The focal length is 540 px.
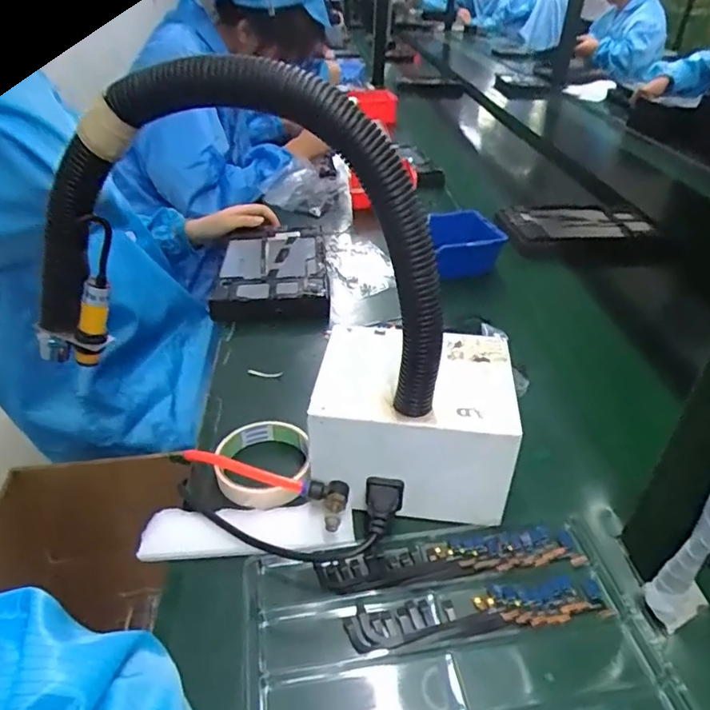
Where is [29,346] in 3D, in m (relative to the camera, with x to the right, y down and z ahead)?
(-0.403, -0.010, 0.674)

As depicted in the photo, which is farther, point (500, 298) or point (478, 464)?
point (500, 298)

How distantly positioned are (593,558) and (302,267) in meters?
0.53

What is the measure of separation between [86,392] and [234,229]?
354mm

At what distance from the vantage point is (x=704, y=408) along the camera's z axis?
1.093ft

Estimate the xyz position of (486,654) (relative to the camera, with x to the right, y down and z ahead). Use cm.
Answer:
(8.6, 19.5, 35.4)

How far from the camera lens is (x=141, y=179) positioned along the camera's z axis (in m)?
1.04

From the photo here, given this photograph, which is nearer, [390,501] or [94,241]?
[94,241]

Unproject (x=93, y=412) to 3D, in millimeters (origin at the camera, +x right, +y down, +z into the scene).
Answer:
(-341, 75, 710)

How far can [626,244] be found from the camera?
0.92m

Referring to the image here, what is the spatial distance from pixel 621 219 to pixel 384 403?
0.77 metres

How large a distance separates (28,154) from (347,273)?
0.47 metres

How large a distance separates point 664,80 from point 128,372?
185.2cm

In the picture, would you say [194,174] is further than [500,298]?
Yes

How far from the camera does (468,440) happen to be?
0.39 metres

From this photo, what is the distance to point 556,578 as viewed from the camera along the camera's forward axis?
0.40 metres

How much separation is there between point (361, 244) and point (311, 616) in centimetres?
63.0

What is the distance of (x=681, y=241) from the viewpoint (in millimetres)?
910

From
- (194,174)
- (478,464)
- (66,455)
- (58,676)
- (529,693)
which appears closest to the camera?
(58,676)

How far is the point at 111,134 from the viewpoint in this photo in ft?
1.07

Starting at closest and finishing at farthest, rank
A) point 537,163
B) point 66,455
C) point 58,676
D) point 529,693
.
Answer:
point 58,676
point 529,693
point 66,455
point 537,163

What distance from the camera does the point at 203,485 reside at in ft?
1.57

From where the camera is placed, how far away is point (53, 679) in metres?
0.25
